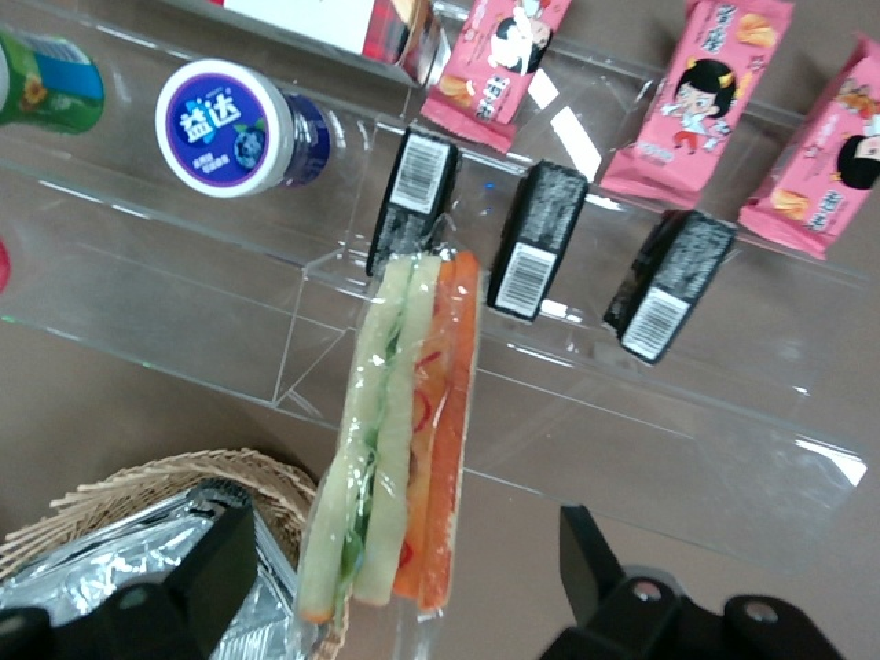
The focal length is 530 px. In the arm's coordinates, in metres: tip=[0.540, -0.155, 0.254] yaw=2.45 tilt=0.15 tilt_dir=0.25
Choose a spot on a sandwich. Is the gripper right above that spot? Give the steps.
Sandwich: at (400, 440)
Spot straight below the gripper: (430, 446)
Offset right in the image ≈ -0.010 m
Offset up in the image ≈ 0.002 m
Image right, in the arm's axes = (cos(yaw), sin(yaw)) = (cos(2.45), sin(2.45)) = (-0.770, 0.638)
Image up, in the arm's axes = (-sin(yaw), cos(yaw)) = (-0.638, -0.770)
Move = offset right × image right + offset up × image up = -0.010 × (-0.770, 0.638) + 0.002 × (-0.638, -0.770) = (0.006, -0.008) m
New position = tip + move = (0.540, -0.155) + (0.006, -0.008) = (0.546, -0.163) m
Distance to move = √(0.006² + (-0.008)²) = 0.010 m
Lined up (within 0.02 m)? 0.010 < 0.02, so yes
